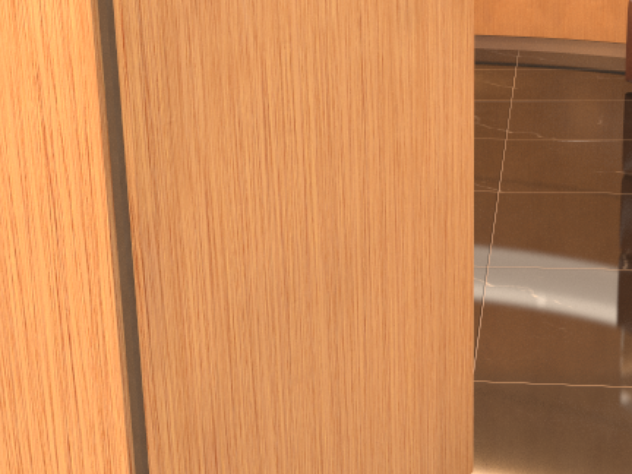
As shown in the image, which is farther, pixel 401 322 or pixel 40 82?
pixel 401 322

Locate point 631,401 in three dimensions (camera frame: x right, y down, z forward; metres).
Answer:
(0.82, 0.43, 3.39)

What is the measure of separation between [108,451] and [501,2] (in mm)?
8539

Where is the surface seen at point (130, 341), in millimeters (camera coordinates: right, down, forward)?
(-92, 52, 643)

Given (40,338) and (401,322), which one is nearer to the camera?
(40,338)

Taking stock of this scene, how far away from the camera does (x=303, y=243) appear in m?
0.76

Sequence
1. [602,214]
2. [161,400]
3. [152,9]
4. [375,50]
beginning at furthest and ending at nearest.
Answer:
[602,214], [375,50], [161,400], [152,9]

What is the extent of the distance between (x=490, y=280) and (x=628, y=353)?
2.43 feet

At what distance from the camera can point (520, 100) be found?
7296 millimetres

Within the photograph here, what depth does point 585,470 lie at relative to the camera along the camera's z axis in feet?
9.94

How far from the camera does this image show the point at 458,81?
92 cm

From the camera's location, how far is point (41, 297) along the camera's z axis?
662 mm

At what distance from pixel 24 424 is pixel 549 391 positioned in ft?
9.50

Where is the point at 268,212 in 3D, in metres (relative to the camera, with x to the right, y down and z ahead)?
(-0.03, -0.01, 0.73)

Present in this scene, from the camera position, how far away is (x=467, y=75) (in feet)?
3.06

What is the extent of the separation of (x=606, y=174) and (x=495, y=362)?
2198 mm

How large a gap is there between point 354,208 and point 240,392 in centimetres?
15

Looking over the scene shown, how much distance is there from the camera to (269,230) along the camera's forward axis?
2.40 ft

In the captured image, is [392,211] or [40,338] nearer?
[40,338]

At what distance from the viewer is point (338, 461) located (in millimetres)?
836

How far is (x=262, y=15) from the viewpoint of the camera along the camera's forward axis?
697mm

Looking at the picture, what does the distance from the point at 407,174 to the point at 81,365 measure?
0.98ft

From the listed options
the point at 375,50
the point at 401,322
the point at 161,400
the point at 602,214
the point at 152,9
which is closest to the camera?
the point at 152,9
